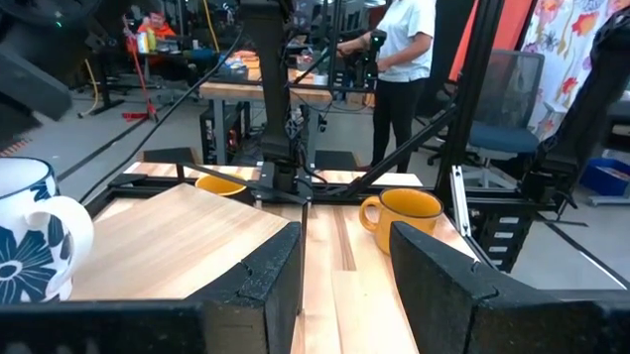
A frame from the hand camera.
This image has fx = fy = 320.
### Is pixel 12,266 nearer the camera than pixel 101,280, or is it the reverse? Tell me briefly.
Checking pixel 12,266 against pixel 101,280, the one with less depth is pixel 12,266.

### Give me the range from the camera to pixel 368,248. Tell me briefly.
Pixel 368,248 appears at a camera distance of 602 mm.

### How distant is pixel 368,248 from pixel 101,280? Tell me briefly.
The vector from pixel 101,280 to pixel 368,248 has a length of 433 mm.

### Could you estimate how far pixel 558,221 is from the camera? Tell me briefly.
The distance from the camera to pixel 558,221 is 2731 mm.

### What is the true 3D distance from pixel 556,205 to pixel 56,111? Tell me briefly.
Straight-line distance, pixel 556,205 to pixel 56,111: 953 mm.

